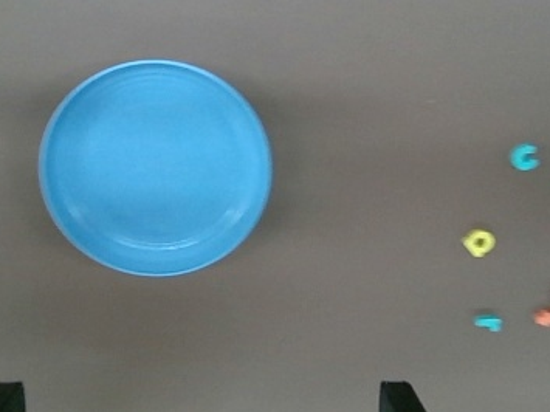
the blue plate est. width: 19.8 centimetres
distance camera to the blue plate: 53.8 centimetres
